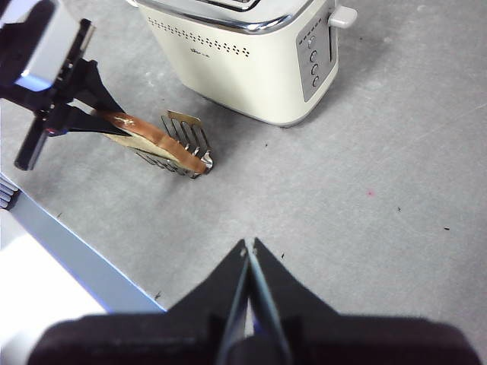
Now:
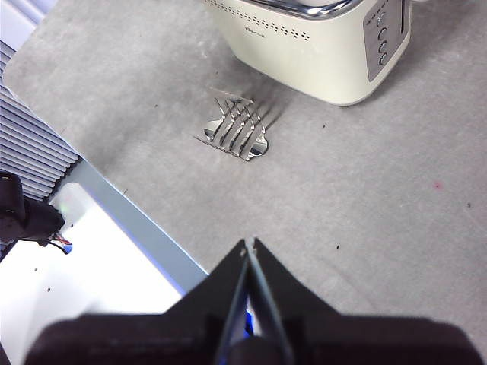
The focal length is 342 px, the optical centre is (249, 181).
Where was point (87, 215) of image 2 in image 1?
[13, 244]
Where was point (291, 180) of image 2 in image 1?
[236, 195]
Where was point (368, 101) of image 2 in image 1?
[305, 122]
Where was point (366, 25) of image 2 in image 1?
[299, 44]
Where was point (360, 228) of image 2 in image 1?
[303, 236]
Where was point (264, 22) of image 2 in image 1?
[208, 40]
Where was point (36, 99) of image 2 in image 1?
out of view
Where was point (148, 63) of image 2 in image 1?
hidden
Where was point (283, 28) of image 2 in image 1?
[225, 45]
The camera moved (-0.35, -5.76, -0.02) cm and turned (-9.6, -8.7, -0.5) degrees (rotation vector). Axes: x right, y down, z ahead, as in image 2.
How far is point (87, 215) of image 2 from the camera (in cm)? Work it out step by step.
Match in image 1: (13, 244)
Lens distortion: small
With the camera's turn undone = (13, 244) rotated by (9.6, 8.7, 0.5) degrees = (85, 181)
Parallax in y = 181 - 215 = -34 px
Pixels from centre = 181 - 181 = 0 px
Depth = (focal length × move down - pixels from centre × move ahead) / parallax = (342 × (-5.76) - 0 × (-0.02)) / (-34) = (-1969.92 - 0) / (-34) = -1969.92 / (-34) = 57.9 cm
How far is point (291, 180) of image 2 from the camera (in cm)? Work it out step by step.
Match in image 1: (236, 195)
Lens distortion: small
With the camera's turn undone = (236, 195) rotated by (9.6, 8.7, 0.5) degrees = (288, 137)
Parallax in y = 137 - 180 = -43 px
Pixels from centre = 137 - 181 = -44 px
Depth = (focal length × move down - pixels from centre × move ahead) / parallax = (342 × (-5.76) - (-44) × (-0.02)) / (-43) = (-1969.92 - 0.88) / (-43) = -1970.8 / (-43) = 45.8 cm
